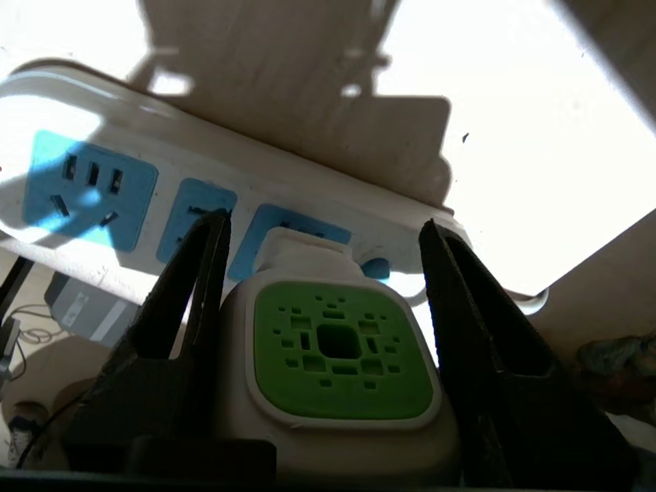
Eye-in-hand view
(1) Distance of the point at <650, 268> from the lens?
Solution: Approx. 51.9 in.
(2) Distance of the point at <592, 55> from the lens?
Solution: Approx. 6.1 in.
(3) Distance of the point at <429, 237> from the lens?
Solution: Approx. 4.9 in.
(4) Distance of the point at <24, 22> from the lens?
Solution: Approx. 4.8 in.
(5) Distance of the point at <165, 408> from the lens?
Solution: Approx. 2.7 in.
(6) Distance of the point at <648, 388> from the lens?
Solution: Approx. 60.7 in.
